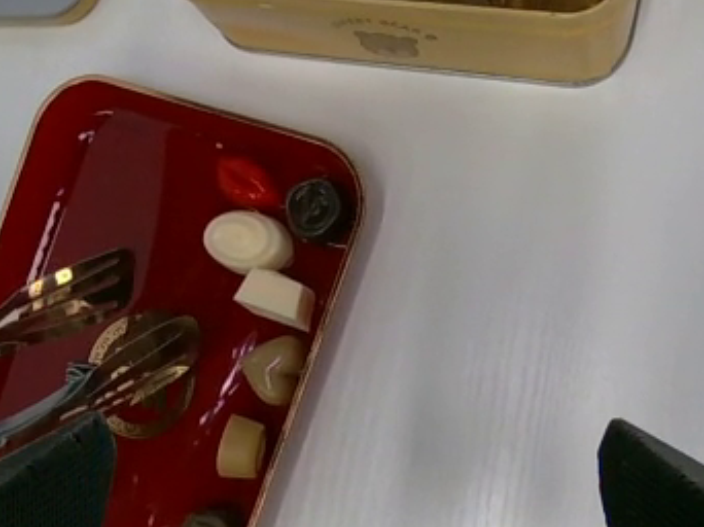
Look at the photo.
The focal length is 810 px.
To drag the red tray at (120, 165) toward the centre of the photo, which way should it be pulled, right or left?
Right

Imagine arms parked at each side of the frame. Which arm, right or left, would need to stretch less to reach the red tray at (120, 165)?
Left

